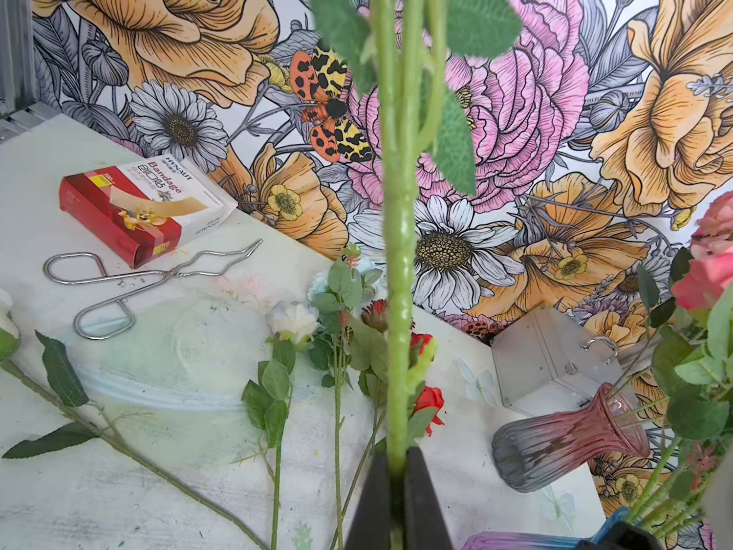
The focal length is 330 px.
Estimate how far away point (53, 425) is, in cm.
28.2
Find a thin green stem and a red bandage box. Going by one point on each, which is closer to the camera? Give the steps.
Thin green stem: at (21, 375), depth ~ 28.1 cm
Red bandage box: at (148, 204), depth ~ 39.7 cm
Compare the depths: 28.1 < 39.7
Closer: thin green stem
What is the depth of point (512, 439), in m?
0.57
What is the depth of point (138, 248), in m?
0.37
